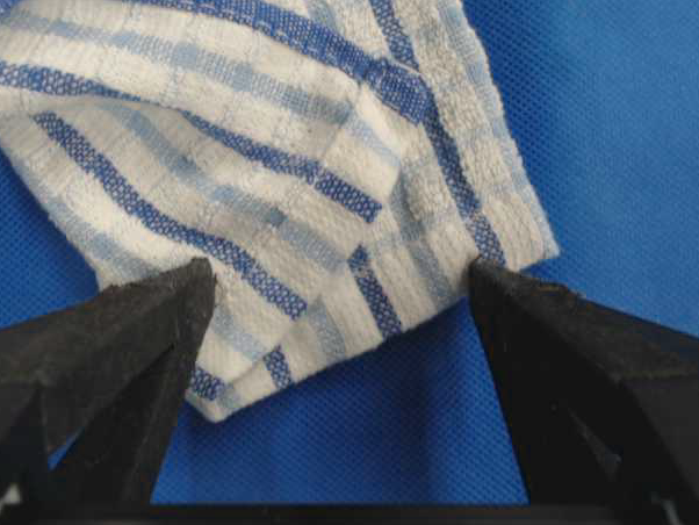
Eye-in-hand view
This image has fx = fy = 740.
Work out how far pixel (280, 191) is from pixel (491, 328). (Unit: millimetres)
About 54 mm.
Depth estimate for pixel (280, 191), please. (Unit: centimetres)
Approximately 16.1 cm.
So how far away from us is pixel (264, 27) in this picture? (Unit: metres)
It's roughly 0.153 m from the lens.
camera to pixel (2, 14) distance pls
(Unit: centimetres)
Depth: 14.5 cm.
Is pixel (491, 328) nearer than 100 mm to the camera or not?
No.
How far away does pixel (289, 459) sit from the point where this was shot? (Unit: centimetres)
Approximately 18.3 cm.
